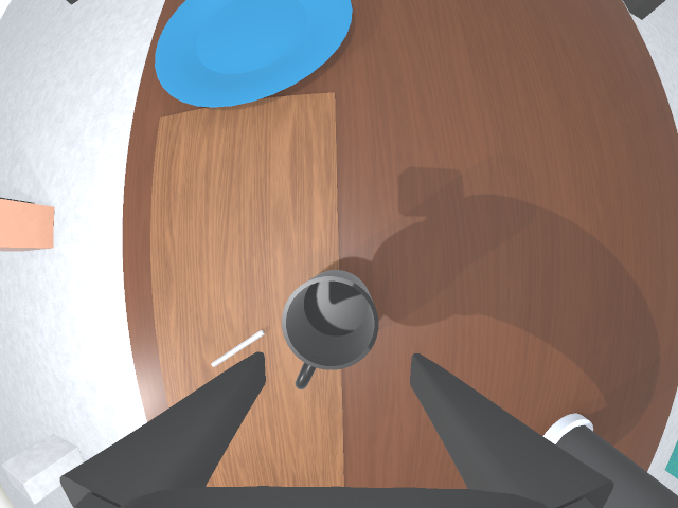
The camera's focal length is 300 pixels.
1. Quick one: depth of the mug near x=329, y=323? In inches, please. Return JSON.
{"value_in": 11.1}
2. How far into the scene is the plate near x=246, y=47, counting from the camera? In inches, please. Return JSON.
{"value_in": 11.2}
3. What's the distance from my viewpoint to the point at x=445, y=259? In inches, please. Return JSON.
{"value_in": 11.1}
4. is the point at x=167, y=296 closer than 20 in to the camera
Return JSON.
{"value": true}
